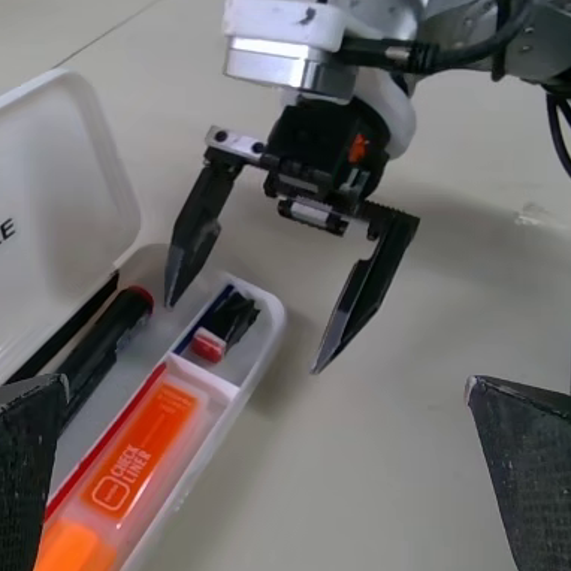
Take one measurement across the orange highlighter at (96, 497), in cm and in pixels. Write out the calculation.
Physical size ≈ 3.3 cm
Opposite edges: (70, 479), (144, 531)
Size in the image = √((144 - 70)² + (531 - 479)²) = 90 px
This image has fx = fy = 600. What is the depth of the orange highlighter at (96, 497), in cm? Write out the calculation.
Distance from the camera = focal length × physical size / size in the image = 600 × 3.3 / 90 = 22.0 cm
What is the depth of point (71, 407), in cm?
24.5
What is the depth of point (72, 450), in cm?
24.4
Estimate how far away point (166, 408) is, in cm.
24.8
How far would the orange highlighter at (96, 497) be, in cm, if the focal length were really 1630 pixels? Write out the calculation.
Distance from the camera = focal length × physical size / size in the image = 1630 × 3.3 / 90 = 59.8 cm
